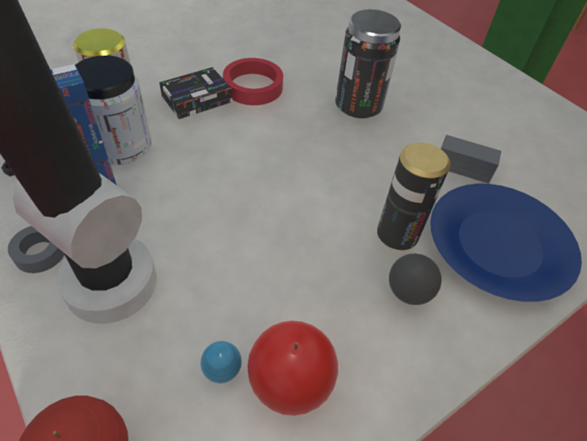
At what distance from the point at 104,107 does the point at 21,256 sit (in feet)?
0.640

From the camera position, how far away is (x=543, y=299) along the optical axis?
53.5 cm

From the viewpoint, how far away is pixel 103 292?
486mm

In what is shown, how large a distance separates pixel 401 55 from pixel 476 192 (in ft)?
1.168

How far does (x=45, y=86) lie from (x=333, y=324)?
1.156 feet

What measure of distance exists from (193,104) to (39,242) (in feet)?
0.962

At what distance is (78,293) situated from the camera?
1.587 ft

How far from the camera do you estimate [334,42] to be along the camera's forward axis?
2.916ft

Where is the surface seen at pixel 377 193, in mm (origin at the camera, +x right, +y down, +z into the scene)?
(114, -36, 647)

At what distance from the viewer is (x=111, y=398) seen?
454mm

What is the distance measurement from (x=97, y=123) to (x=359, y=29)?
1.193ft

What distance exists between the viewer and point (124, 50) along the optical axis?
632 millimetres

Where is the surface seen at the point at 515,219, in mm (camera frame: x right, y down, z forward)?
(292, -1, 627)

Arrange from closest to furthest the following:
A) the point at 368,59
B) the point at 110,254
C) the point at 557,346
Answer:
the point at 110,254, the point at 368,59, the point at 557,346

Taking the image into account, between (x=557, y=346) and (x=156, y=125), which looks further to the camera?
(x=557, y=346)

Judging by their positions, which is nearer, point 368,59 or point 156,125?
point 368,59

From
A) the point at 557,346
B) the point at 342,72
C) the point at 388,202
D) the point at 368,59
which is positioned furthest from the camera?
the point at 557,346

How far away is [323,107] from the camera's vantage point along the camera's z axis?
0.761 metres

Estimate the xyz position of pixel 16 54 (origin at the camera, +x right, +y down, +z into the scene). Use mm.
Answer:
(-167, -100, 288)

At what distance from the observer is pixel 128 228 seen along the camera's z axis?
438 mm

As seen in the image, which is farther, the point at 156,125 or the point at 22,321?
the point at 156,125

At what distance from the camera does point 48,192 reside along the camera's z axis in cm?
37.0

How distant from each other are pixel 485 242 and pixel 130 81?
1.582 feet
